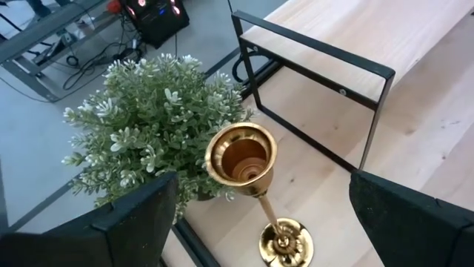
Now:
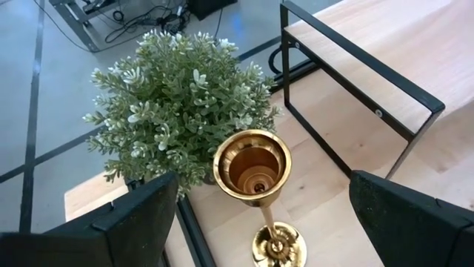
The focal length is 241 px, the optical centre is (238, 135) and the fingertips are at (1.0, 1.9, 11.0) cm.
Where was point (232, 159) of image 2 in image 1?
[222, 153]
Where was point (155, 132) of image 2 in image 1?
[140, 156]
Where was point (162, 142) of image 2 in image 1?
[150, 164]
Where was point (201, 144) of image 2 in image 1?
[187, 160]
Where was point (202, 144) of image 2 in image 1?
[188, 159]
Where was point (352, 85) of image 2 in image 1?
[313, 73]
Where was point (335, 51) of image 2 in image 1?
[291, 46]
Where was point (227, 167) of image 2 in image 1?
[219, 161]
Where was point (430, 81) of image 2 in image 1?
[378, 55]
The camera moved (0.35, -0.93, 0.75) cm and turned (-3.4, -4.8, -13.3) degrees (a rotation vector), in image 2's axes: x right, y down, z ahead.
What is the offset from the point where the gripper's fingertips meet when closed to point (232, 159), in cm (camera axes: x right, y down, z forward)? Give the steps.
Match in image 1: (222, 153)
Lens distortion: small
With the camera's turn undone = (222, 153) rotated by (3.4, 4.8, 13.3) degrees = (240, 137)
Disparity in y = 137 - 159 = -22 px
Pixels from centre = 137 - 135 = 2 px
Depth = (focal length · move down - pixels from centre · move ahead) / disparity = (241 · (-0.93) - 2 · 0.75) / (-22) = (-224.13 - 1.5) / (-22) = -225.63 / (-22) = 10.3 cm
Right of the camera = (x - centre x) · depth / focal length = (232 - 238) · 10.3 / 241 = -0.3 cm
Down from the camera = (y - centre y) · depth / focal length = (159 - 135) · 10.3 / 241 = 1.0 cm
Offset = (right, down, depth) - fingertips = (-0.3, 1.0, 10.3) - (1.0, 1.9, 11.0) = (-1.3, -0.9, -0.7) cm
Is that point where the fingertips would close? maybe
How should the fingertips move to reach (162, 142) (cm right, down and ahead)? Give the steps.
Match in image 1: (150, 164)
Lens distortion: small, but the shift is too small to rely on once the turn is undone
Estimated depth ≈ 18.5 cm
Right of the camera = (x - centre x) · depth / focal length = (162 - 238) · 18.5 / 241 = -5.8 cm
Down from the camera = (y - centre y) · depth / focal length = (142 - 135) · 18.5 / 241 = 0.5 cm
Offset = (right, down, depth) - fingertips = (-5.8, 0.5, 18.5) - (1.0, 1.9, 11.0) = (-6.8, -1.4, 7.5) cm
Is that point where the fingertips would close? no
